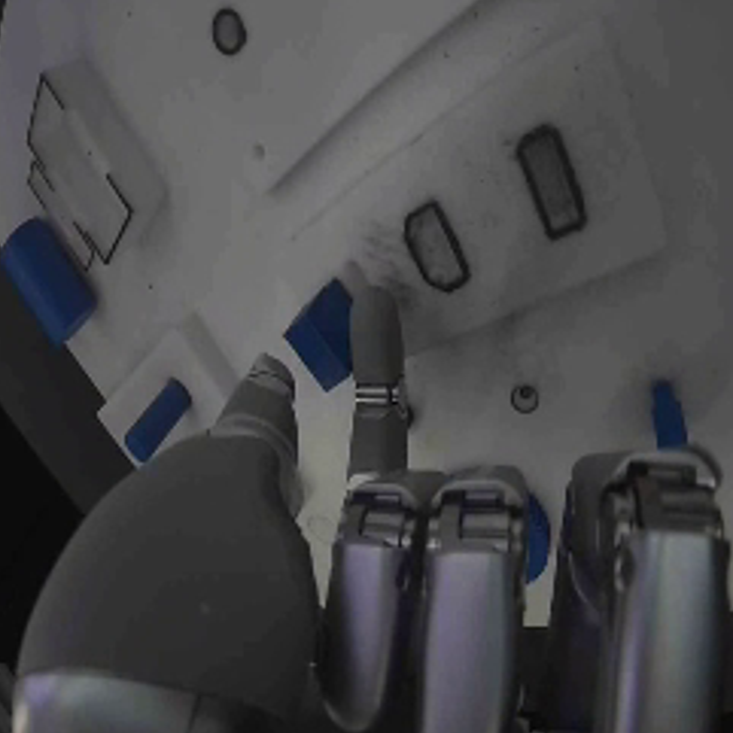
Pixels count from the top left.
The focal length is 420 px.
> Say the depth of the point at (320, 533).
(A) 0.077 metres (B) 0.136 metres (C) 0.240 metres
(C) 0.240 metres
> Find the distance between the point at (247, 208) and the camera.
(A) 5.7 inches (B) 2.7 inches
(A) 5.7 inches
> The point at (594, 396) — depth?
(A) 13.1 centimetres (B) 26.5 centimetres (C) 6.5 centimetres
(A) 13.1 centimetres
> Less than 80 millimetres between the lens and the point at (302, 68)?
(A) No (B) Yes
(A) No
